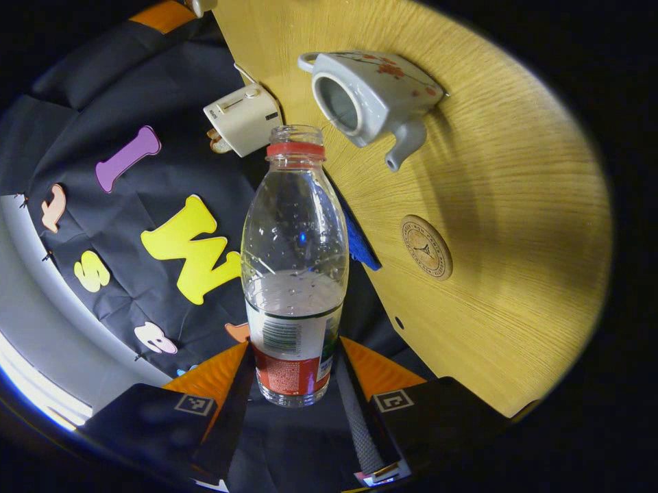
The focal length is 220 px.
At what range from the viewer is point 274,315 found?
8.9 cm

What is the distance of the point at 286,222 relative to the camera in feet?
0.288

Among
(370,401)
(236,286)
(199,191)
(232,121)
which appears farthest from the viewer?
(236,286)

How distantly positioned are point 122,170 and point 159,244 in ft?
1.091

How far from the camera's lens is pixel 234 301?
0.672m

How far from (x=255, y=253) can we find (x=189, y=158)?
62.9cm

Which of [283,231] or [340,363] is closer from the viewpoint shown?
[283,231]

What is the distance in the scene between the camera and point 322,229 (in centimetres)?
9.2

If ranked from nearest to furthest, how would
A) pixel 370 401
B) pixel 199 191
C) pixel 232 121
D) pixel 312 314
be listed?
pixel 370 401 < pixel 312 314 < pixel 232 121 < pixel 199 191

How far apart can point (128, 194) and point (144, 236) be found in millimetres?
181

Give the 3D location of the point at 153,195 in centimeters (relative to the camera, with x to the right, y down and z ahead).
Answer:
(-54.1, -19.0, 50.4)

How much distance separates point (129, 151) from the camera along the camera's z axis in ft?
1.372

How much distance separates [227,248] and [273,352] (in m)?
0.581

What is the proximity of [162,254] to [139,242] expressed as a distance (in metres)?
0.119

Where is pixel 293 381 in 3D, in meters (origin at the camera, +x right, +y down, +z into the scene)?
(-0.017, 0.086, 0.100)

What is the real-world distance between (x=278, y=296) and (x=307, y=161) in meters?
0.070

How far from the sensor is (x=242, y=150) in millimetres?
451

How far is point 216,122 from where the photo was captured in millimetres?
331

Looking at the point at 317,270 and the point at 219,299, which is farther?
the point at 219,299

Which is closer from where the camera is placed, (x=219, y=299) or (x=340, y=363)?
(x=340, y=363)

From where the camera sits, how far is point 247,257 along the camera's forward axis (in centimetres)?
9.3

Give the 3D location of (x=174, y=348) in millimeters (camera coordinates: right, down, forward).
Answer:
(-684, 534, 709)

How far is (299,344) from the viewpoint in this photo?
0.093 metres
